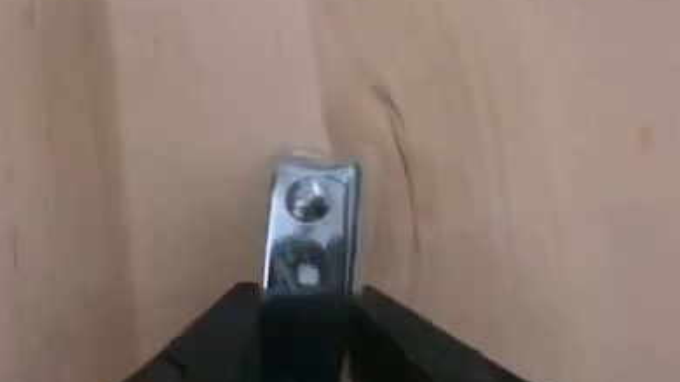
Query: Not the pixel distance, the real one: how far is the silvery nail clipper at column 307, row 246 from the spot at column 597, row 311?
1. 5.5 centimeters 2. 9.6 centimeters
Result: 1. 5.5 centimeters
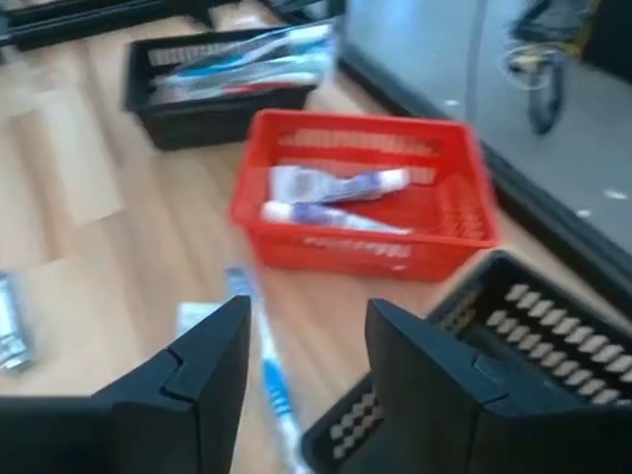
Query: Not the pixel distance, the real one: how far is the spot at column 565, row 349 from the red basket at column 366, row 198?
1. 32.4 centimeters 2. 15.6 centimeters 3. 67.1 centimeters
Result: 2. 15.6 centimeters
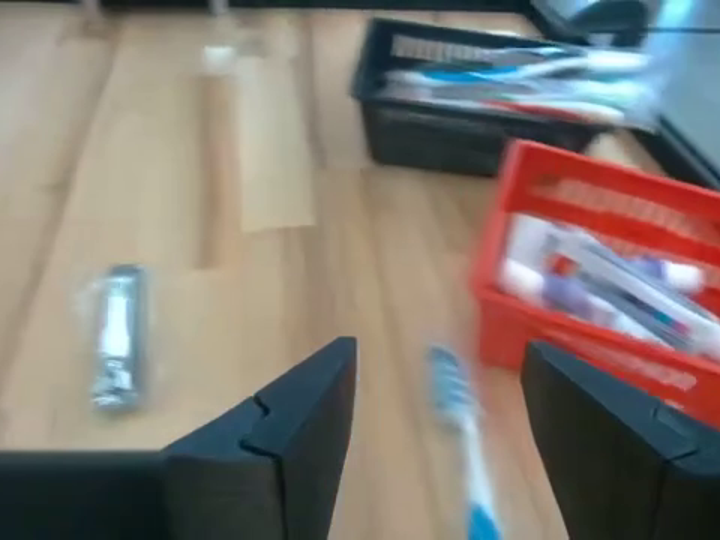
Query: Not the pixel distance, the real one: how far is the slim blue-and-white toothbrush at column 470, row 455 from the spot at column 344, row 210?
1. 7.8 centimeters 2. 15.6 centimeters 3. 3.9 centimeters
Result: 2. 15.6 centimeters
